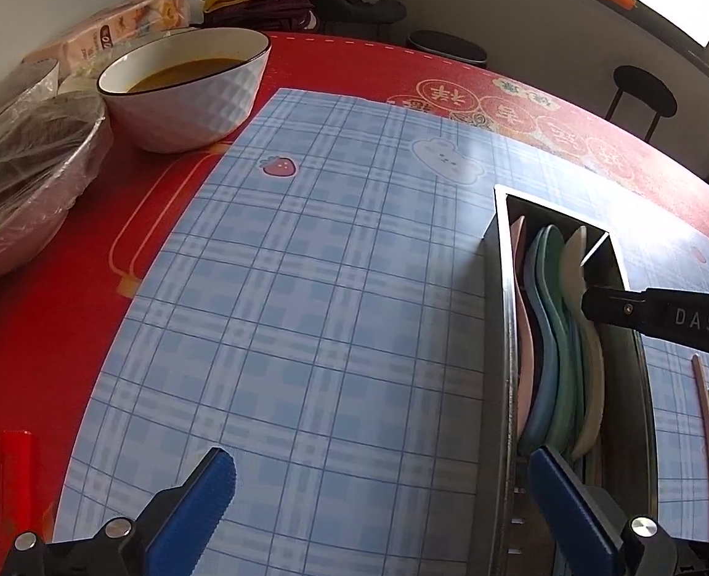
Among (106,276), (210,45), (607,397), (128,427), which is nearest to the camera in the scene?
(128,427)

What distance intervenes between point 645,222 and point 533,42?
0.96 m

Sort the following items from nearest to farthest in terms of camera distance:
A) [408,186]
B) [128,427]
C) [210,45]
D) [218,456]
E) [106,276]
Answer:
1. [218,456]
2. [128,427]
3. [106,276]
4. [408,186]
5. [210,45]

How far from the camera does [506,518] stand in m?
0.12

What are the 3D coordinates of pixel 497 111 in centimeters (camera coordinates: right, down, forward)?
(15.8, -20.8, 38.3)

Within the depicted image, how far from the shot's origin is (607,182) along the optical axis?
1.114 ft

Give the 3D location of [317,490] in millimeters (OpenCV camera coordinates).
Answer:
(-18, 90, 152)

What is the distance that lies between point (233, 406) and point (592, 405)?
18.4 centimetres

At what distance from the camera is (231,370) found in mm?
182

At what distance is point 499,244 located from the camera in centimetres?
19.9

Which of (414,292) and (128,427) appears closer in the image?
(128,427)

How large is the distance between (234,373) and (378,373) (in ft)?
0.24

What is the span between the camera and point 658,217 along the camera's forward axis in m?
0.33

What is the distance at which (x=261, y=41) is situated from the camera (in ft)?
0.91

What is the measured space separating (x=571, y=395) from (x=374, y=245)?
14.6 centimetres

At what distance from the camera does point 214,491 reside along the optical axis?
89mm

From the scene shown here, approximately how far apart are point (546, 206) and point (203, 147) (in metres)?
0.27

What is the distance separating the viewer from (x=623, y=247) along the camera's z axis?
0.28 m

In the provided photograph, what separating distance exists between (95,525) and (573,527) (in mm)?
200

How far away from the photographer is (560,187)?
31.2cm

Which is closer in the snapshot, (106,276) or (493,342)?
(493,342)

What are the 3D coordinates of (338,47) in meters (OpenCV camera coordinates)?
(-0.027, -0.330, 0.443)

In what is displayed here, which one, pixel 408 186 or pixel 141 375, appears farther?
pixel 408 186
